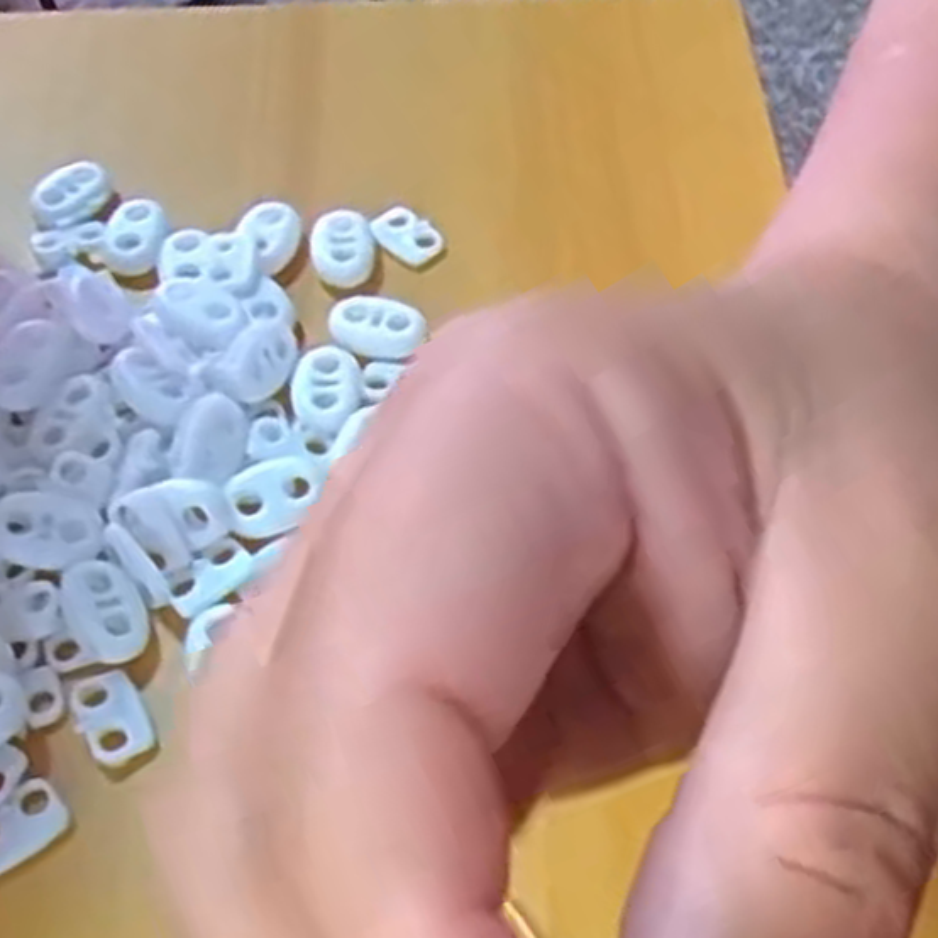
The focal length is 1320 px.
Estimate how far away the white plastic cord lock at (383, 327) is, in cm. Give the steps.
Endpoints: (327, 324), (426, 334)
Real span ≈ 2.3 cm
Span in pixels = √((426 − 327)² + (334 − 324)²) = 100 px
Distance = focal length × real span / span in pixels = 1320 × 2.3 / 100 = 30.4 cm
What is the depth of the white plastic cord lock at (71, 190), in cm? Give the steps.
Endpoints: (31, 209), (110, 180)
Real span ≈ 2.1 cm
Span in pixels = √((110 − 31)² + (209 − 180)²) = 84 px
Distance = focal length × real span / span in pixels = 1320 × 2.1 / 84 = 33.0 cm
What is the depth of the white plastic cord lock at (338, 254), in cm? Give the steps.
Endpoints: (342, 209), (342, 290)
Real span ≈ 1.9 cm
Span in pixels = 290 − 209 = 81 px
Distance = focal length × real span / span in pixels = 1320 × 1.9 / 81 = 31.0 cm
